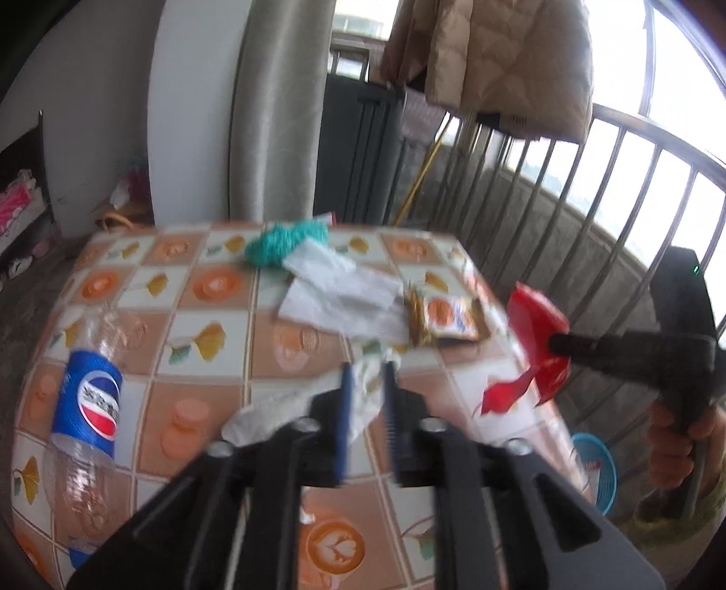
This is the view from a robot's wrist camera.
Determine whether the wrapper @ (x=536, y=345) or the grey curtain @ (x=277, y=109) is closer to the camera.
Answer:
wrapper
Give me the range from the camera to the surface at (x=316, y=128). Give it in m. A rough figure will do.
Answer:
0.69
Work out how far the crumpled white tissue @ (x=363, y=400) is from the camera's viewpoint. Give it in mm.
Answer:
232
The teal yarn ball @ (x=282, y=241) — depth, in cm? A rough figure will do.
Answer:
33
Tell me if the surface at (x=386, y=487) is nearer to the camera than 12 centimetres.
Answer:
No
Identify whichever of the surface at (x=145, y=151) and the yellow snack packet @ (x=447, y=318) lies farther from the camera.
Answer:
surface at (x=145, y=151)
